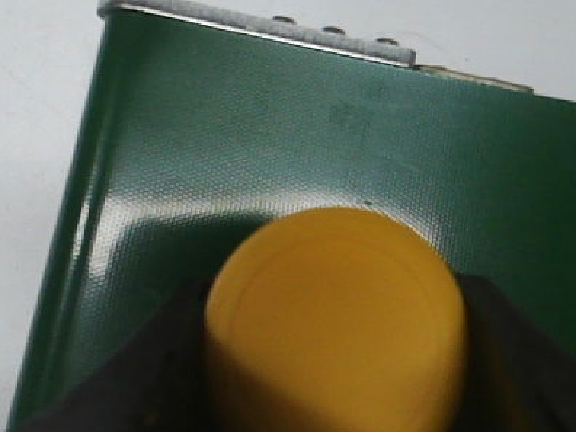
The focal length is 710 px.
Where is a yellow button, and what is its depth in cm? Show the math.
Position in the image: (336, 346)
Endpoints: (207, 350), (466, 350)
Apparent size = 466 - 207 = 259 px
Real size ≈ 3.9 cm
Depth = focal length · real size / apparent size = 710 · 3.9 / 259 = 10.7 cm
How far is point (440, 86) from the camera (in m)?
0.183
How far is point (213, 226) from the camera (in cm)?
17.2
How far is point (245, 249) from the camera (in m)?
0.112
